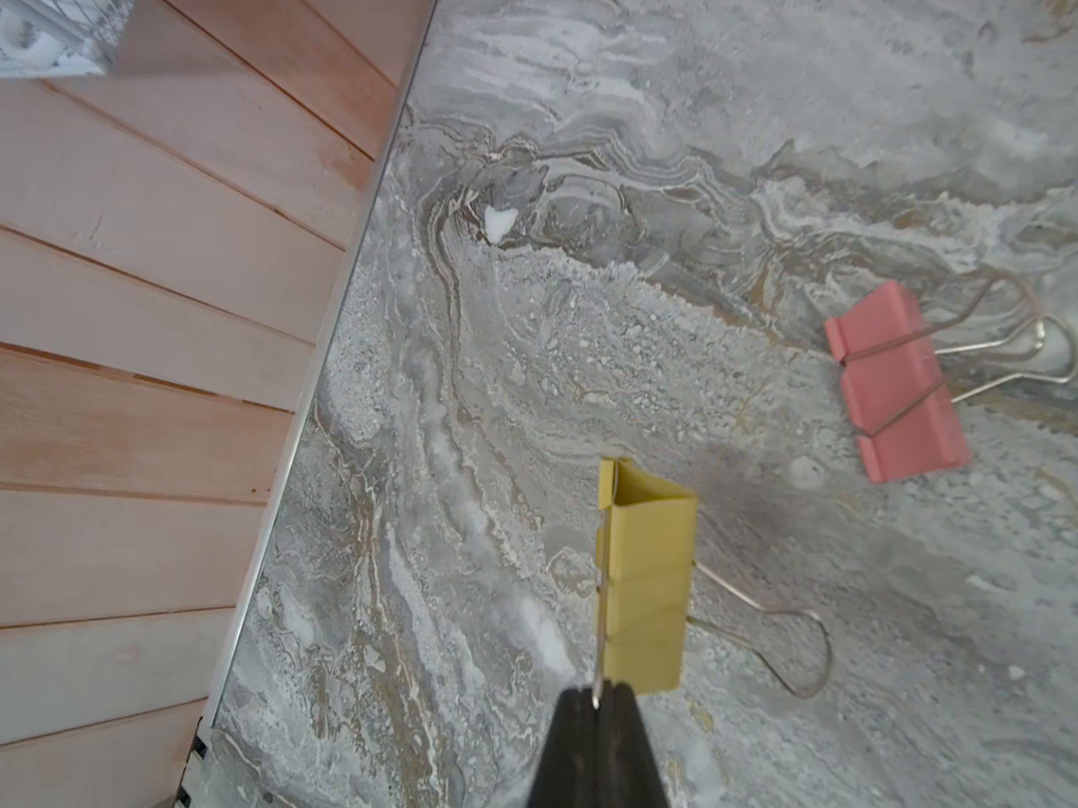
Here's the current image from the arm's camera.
Operator: What would the pink clip seen at (910, 435) measure tip to tip (cm)?
Robot: 5.0
